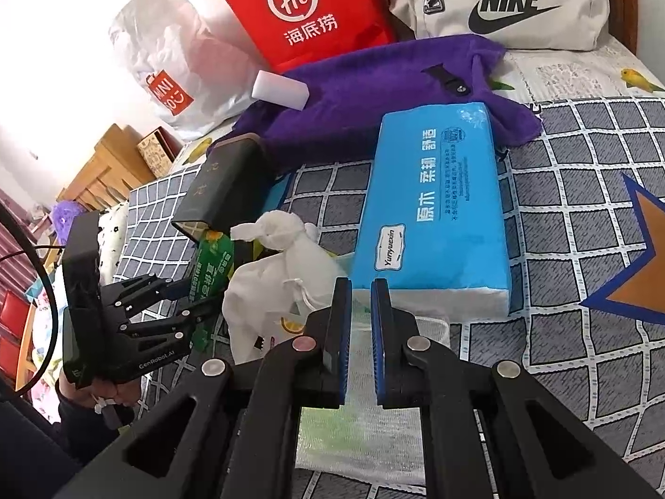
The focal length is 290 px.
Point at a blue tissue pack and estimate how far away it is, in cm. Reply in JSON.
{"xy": [431, 226], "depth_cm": 15.5}
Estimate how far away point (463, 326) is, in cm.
16.8
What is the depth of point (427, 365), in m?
0.070
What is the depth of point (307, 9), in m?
0.374
